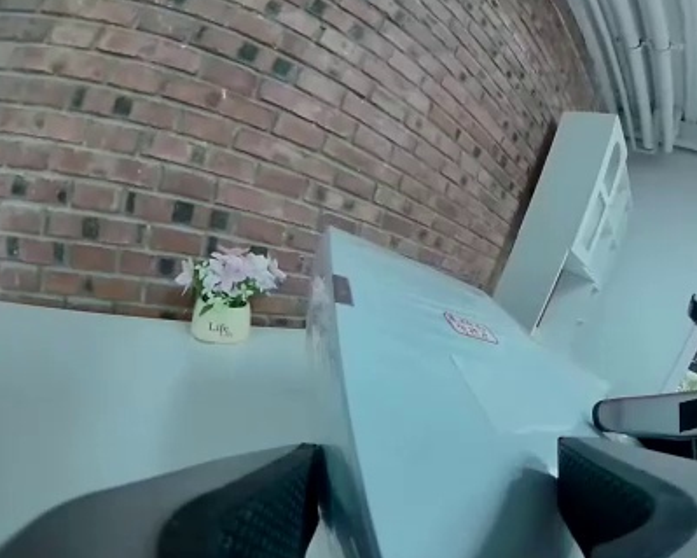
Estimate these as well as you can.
**Question:** What's the 3D distance point (505, 459) to point (598, 448)? I need it in cm.
**Answer:** 3.3

**Question:** Does the gap between the lens and point (598, 448) exceed 2.9 centimeters? Write 1 for yes and 0 for no.
**Answer:** 1

**Question:** the depth at point (531, 128)? I need it in cm.
**Answer:** 89.2

**Question:** Point (514, 226) is less than 50 centimeters from camera, true? Write 1 for yes and 0 for no.
**Answer:** 0

**Question:** Report the point-to-point distance between point (615, 147) and point (531, 128). I need it in cm.
**Answer:** 40.8

